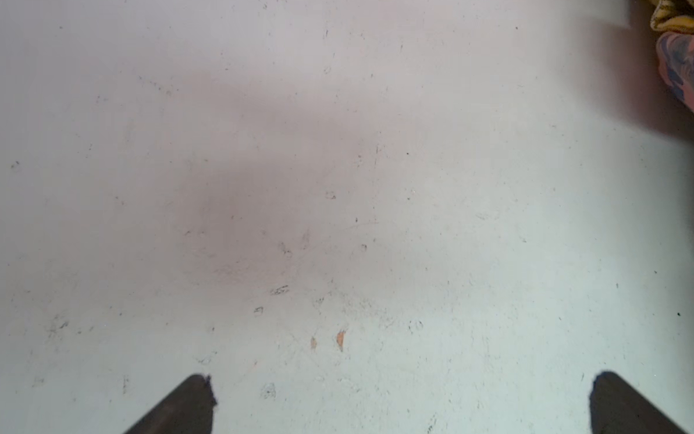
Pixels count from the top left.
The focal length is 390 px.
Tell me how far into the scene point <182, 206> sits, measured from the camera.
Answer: about 187 mm
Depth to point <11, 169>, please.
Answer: about 176 mm
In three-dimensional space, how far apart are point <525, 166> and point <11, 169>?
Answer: about 252 mm
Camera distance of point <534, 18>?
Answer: about 255 mm
